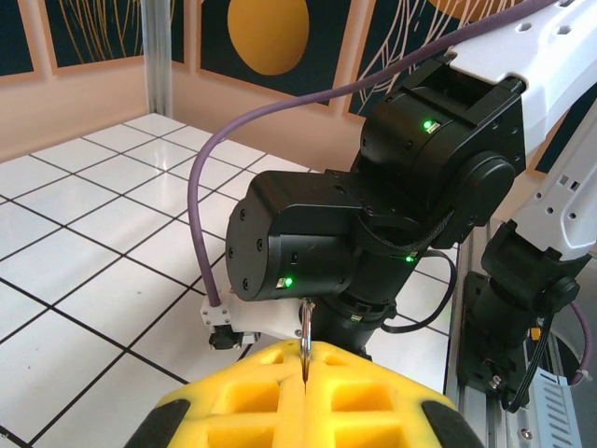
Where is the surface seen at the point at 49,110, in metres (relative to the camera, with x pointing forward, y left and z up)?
(0.661, 0.447, 0.209)

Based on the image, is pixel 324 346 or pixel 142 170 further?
pixel 142 170

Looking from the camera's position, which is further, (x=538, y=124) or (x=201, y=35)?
(x=201, y=35)

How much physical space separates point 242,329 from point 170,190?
15.46 inches

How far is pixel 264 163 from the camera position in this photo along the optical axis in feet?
2.39

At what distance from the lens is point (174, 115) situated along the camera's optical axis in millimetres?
897

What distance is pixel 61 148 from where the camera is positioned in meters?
0.64

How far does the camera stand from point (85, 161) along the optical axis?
0.62 m

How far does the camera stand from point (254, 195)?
19.1 centimetres

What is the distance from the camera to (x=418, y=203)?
19.6cm

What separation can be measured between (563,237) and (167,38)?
0.82m

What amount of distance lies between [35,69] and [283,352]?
29.33 inches

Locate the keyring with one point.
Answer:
(305, 325)

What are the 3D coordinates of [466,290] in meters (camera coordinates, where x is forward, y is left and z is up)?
(0.500, -0.232, -0.088)

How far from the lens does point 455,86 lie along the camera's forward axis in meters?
0.20

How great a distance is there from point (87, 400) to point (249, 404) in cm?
31.2

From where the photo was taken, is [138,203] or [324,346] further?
[138,203]

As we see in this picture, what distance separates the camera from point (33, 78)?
0.61 metres
